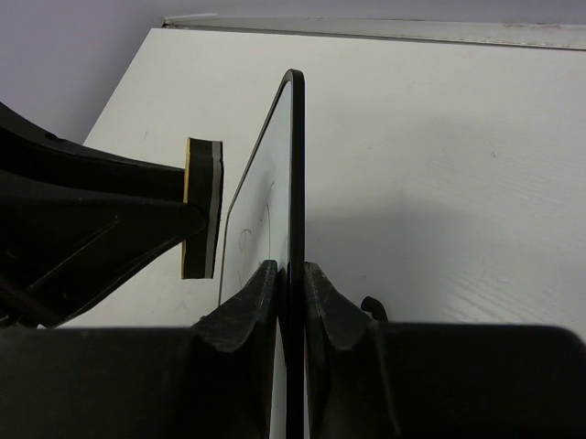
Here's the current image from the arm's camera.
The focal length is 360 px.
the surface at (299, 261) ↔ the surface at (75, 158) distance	129mm.
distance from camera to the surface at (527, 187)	240mm.
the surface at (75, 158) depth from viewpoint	178mm.
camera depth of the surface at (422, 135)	296mm.
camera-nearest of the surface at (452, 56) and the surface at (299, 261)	The surface at (299, 261).
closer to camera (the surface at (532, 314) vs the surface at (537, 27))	The surface at (532, 314).
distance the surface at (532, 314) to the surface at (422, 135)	155mm.
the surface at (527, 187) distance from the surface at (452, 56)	139mm.
